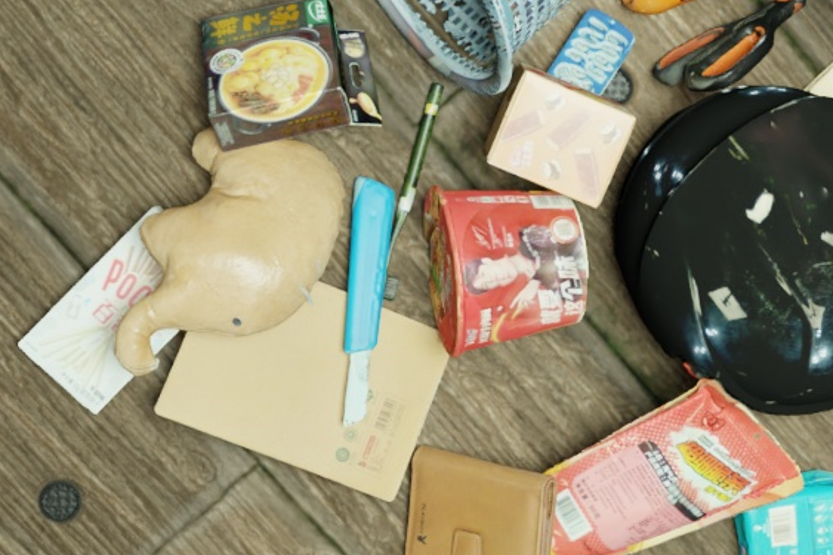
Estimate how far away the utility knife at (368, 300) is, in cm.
110.6
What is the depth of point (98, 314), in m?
1.085
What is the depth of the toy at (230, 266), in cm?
104.6
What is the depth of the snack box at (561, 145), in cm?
107.2
